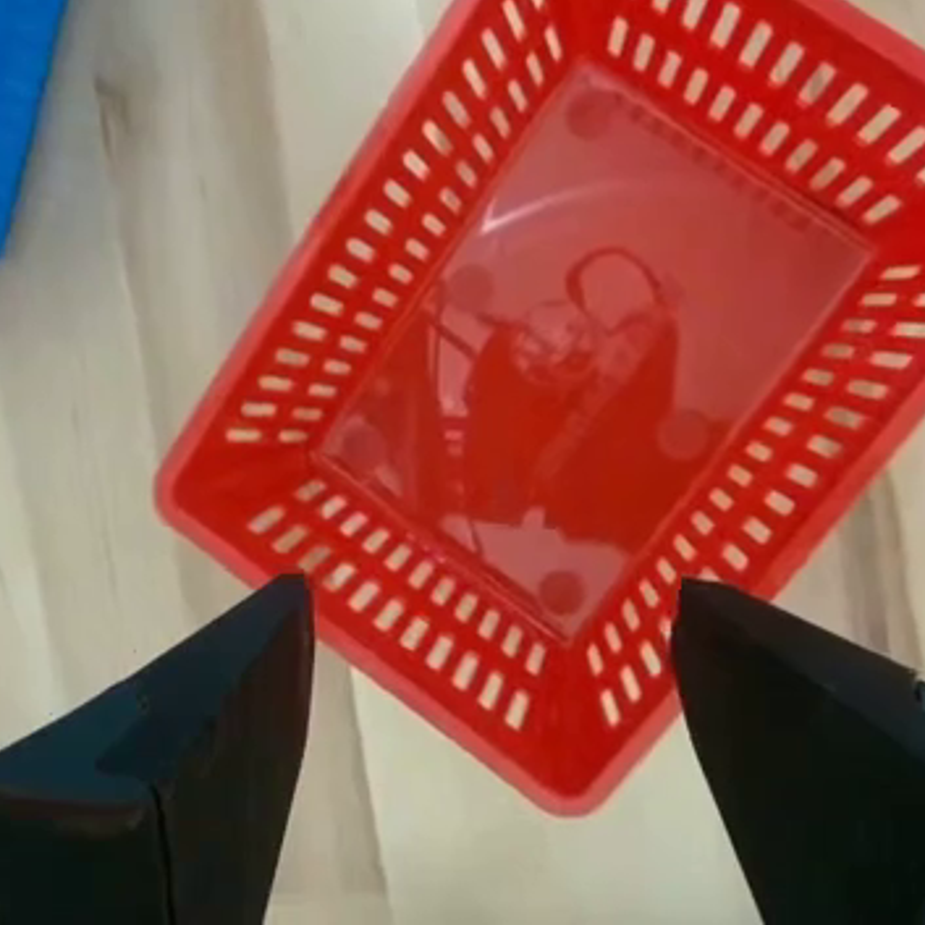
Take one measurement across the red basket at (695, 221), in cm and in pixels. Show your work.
True span ≈ 11.5 cm
Opposite edges: (365, 142), (848, 506)
Span in the image = √((848 - 365)² + (506 - 142)²) = 605 px
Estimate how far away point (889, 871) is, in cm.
6.5
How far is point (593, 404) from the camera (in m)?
0.22
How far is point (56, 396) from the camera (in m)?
0.25
